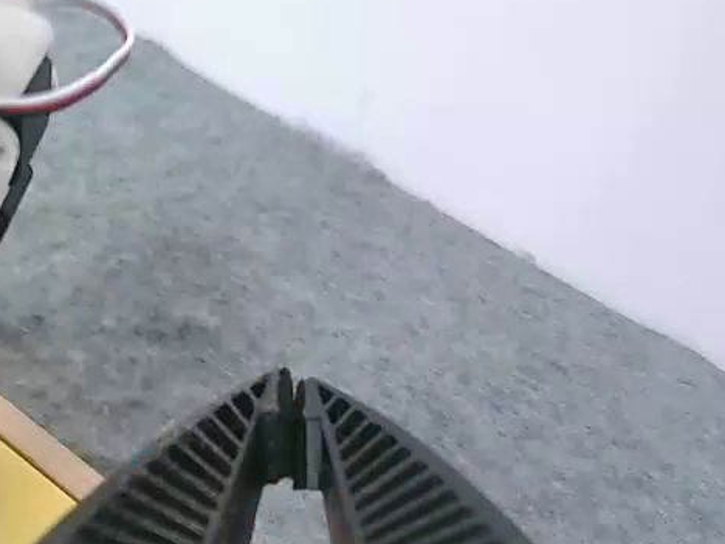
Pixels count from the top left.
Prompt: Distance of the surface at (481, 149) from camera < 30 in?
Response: Yes.

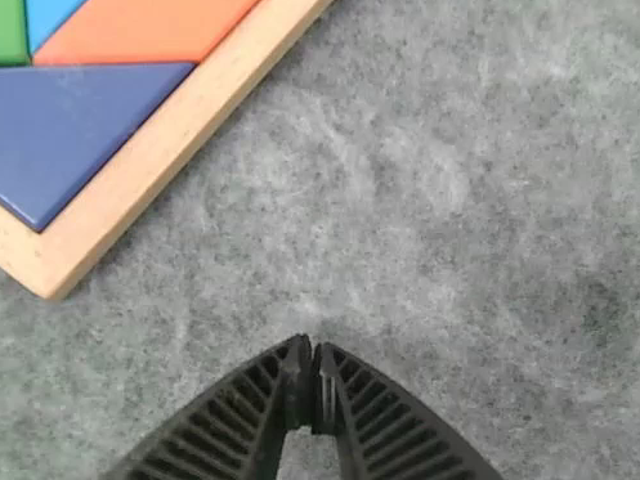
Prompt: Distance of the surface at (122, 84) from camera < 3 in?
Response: No.

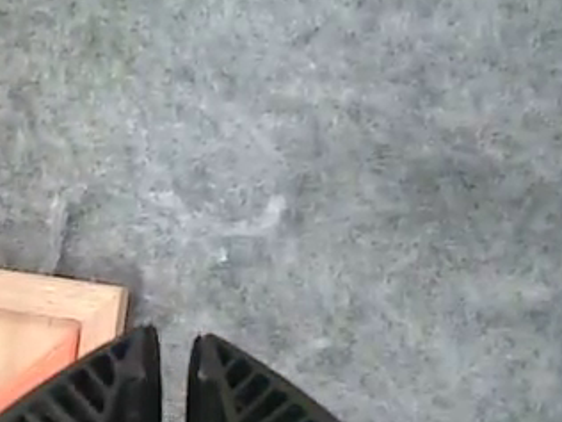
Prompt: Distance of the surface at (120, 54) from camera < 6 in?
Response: No.

